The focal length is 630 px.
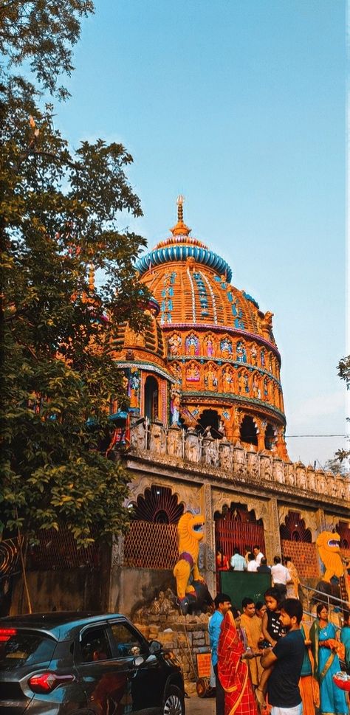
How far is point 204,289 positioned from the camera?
35.8m

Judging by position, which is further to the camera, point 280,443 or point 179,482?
point 280,443

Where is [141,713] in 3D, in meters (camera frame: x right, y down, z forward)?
(-0.40, 4.20, 7.44)

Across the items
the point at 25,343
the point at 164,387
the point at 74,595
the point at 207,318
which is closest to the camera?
the point at 25,343

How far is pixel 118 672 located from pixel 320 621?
11.9 ft

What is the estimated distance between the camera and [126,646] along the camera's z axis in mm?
7566

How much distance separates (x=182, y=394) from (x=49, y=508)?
21505mm

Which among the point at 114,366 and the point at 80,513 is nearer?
the point at 80,513

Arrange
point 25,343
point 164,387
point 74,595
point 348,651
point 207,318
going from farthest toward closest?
point 207,318 > point 164,387 > point 74,595 > point 25,343 > point 348,651

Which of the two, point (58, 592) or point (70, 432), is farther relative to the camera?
point (58, 592)

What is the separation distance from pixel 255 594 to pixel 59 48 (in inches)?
508

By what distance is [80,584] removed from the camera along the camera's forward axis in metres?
14.2

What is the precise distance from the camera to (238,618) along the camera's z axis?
34.5 feet

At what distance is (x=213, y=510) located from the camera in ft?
56.6

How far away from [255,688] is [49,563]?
6871mm

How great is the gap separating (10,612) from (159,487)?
15.7 ft

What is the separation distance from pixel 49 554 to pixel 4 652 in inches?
380

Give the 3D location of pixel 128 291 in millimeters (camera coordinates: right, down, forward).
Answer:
(-961, -1361, 12930)

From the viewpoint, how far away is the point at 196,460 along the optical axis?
17.1 meters

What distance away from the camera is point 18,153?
36.3ft

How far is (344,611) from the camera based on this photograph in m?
16.8

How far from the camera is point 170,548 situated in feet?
52.1

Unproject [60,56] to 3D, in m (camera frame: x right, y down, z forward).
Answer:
(-2.45, -6.46, 13.54)
